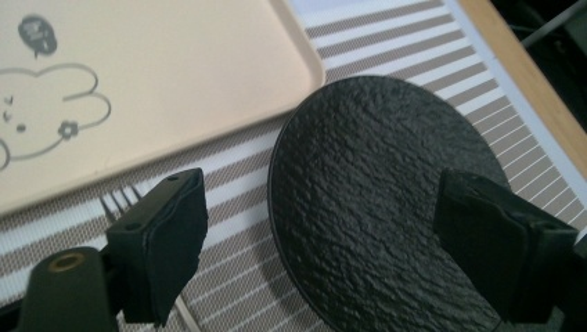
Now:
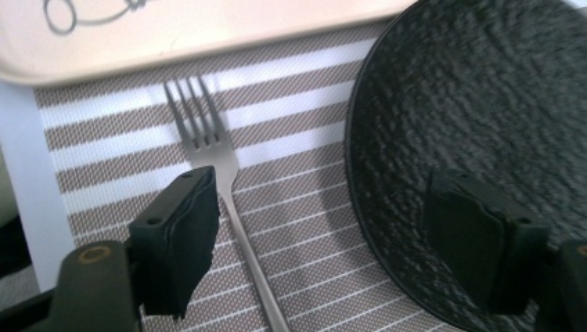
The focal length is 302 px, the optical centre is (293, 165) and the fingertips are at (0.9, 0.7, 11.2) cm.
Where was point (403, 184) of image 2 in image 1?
[329, 243]
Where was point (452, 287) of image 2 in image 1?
[390, 325]
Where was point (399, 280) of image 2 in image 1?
[342, 330]
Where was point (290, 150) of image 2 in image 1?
[226, 233]
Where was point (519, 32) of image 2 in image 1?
[388, 107]
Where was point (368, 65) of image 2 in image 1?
[277, 152]
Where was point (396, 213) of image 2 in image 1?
[328, 270]
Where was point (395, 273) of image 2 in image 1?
[337, 324]
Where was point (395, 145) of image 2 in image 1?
[314, 212]
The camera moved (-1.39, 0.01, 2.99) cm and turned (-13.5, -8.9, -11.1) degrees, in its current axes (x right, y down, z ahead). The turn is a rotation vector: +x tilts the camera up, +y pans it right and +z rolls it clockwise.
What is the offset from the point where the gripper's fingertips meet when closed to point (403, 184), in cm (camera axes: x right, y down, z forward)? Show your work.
Match in image 1: (329, 243)
Lens distortion: small
Without the rotation = (329, 243) rotated by (13.5, 8.9, 11.1) degrees = (367, 181)
Shift in x = 367 - 403 = -36 px
Pixels from centre = 367 - 293 = 74 px
Depth = (focal length * move right - pixels from centre * move ahead) / shift = (302 * (-1.39) - 74 * 2.99) / (-36) = (-419.78 - 221.26) / (-36) = -641.04 / (-36) = 17.8 cm
Right of the camera = (x - centre x) * depth / focal length = (403 - 293) * 17.8 / 302 = 6.5 cm
Down from the camera = (y - centre y) * depth / focal length = (184 - 165) * 17.8 / 302 = 1.1 cm
Offset = (right, down, depth) - fingertips = (6.5, 1.1, 17.8) - (0.9, 0.7, 11.2) = (5.6, 0.4, 6.6) cm
Between the fingers? no
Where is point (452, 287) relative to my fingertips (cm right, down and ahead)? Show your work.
Match in image 1: (390, 325)
Lens distortion: small
Without the rotation = (390, 325) rotated by (13.5, 8.9, 11.1) degrees = (407, 267)
Shift in x = 407 - 452 = -45 px
Pixels from centre = 407 - 293 = 114 px
Depth = (focal length * move right - pixels from centre * move ahead) / shift = (302 * (-1.39) - 114 * 2.99) / (-45) = (-419.78 - 340.86) / (-45) = -760.64 / (-45) = 16.9 cm
Right of the camera = (x - centre x) * depth / focal length = (452 - 293) * 16.9 / 302 = 8.9 cm
Down from the camera = (y - centre y) * depth / focal length = (287 - 165) * 16.9 / 302 = 6.8 cm
Offset = (right, down, depth) - fingertips = (8.9, 6.8, 16.9) - (0.9, 0.7, 11.2) = (8.0, 6.1, 5.7) cm
Between the fingers? no
